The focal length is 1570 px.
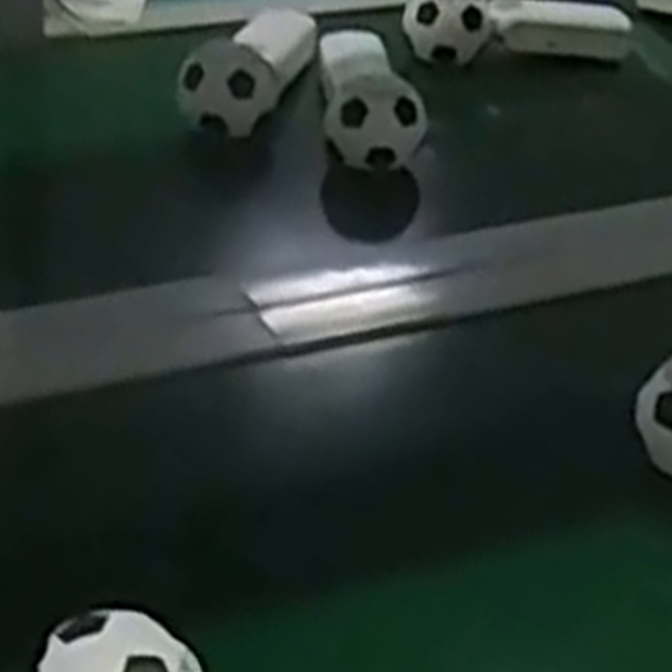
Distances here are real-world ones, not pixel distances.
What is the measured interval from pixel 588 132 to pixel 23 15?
454 millimetres

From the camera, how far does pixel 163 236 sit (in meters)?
1.064

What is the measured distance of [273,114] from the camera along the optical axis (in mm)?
1076

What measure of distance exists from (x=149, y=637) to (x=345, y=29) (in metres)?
0.695

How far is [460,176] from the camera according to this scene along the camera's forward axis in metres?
1.257

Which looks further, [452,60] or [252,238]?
[452,60]

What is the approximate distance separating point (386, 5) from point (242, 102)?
0.224 m

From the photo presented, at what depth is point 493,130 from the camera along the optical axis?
1249 millimetres

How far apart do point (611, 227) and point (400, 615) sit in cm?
37.5

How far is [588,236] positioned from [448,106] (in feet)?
0.779

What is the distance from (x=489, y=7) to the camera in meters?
1.177

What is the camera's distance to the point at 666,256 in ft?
3.299

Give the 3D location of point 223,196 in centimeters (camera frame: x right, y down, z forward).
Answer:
(-7.5, -9.3, 106.2)

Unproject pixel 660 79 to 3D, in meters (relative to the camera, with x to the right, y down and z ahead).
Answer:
(0.261, -0.206, 1.276)

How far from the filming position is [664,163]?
4.353ft

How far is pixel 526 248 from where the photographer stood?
1.022 meters

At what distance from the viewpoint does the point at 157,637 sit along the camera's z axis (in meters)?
0.548

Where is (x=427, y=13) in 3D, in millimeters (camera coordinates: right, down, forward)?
(68, -238, 1183)

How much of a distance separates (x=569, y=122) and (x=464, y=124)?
97 millimetres

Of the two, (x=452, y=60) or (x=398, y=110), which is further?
(x=452, y=60)
